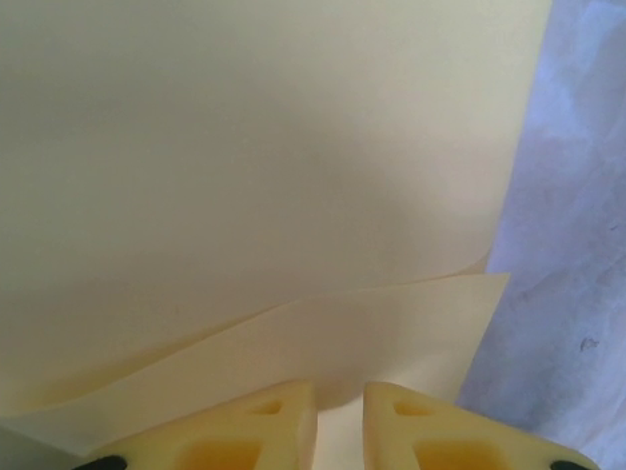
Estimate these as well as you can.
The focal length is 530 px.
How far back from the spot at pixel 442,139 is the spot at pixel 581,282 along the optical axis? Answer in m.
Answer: 0.059m.
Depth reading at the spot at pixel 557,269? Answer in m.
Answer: 0.133m.
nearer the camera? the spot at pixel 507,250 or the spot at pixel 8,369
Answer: The spot at pixel 8,369.
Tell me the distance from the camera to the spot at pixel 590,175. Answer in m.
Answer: 0.125m.
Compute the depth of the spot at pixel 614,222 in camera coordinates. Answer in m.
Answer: 0.144m.
